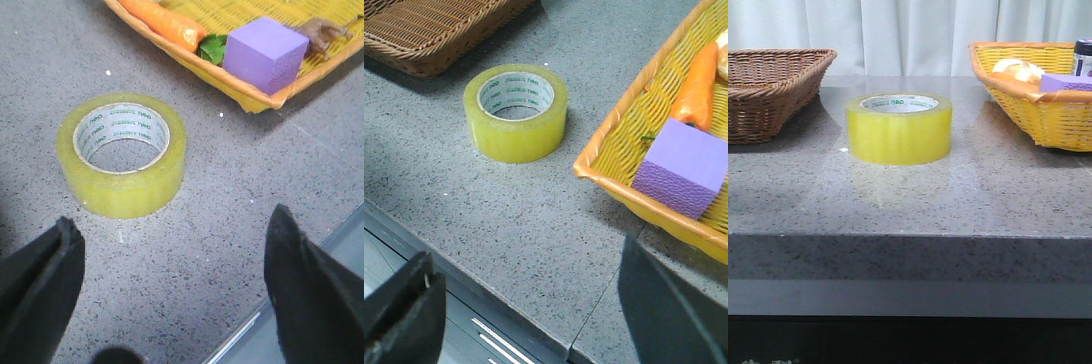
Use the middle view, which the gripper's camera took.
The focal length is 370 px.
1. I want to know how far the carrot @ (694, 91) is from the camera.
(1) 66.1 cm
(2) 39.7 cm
2
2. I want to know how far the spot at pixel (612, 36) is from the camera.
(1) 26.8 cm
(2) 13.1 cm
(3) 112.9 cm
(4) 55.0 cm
4
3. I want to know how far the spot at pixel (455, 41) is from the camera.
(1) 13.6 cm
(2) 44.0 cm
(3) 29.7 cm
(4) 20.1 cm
2
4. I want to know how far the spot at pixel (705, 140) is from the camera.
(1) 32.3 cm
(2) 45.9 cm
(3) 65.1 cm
1
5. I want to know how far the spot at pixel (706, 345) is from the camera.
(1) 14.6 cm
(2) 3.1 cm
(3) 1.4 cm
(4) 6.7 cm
4
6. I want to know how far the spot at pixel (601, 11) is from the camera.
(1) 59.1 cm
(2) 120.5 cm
1
